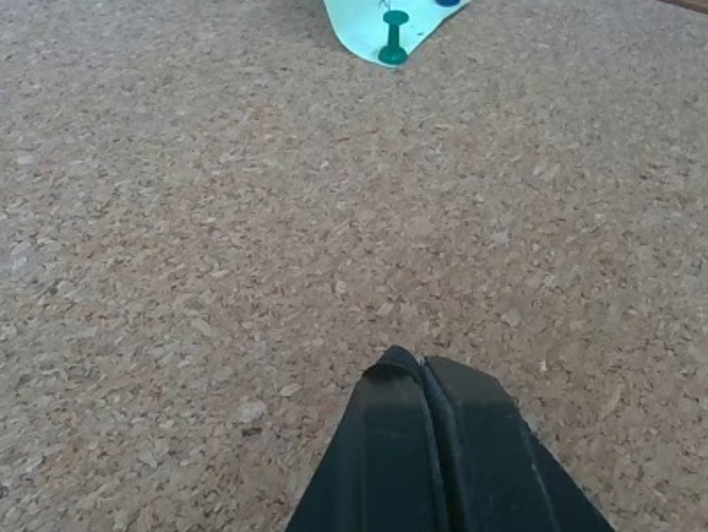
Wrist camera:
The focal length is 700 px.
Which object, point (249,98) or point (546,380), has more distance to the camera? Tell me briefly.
Looks like point (249,98).
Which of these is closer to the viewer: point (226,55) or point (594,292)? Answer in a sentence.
I'd say point (594,292).
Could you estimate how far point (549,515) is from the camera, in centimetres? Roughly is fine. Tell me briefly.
7 cm, roughly.
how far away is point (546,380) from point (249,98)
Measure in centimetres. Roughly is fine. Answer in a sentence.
I get 10 cm.
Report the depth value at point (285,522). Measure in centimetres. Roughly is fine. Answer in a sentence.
The camera is 9 cm from point (285,522).
